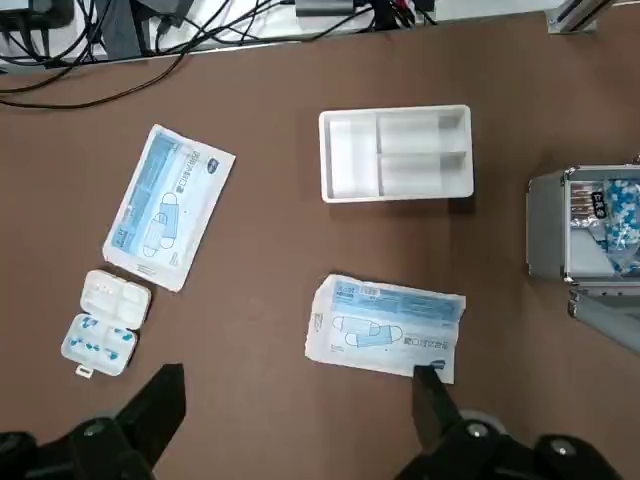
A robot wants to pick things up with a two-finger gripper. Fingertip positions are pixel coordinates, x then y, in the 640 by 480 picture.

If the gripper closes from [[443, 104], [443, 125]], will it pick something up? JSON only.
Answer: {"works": false, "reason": "off_balance"}

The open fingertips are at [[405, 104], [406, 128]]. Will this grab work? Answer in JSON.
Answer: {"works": true}

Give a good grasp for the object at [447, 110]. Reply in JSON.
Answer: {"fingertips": [[391, 106], [392, 127]]}

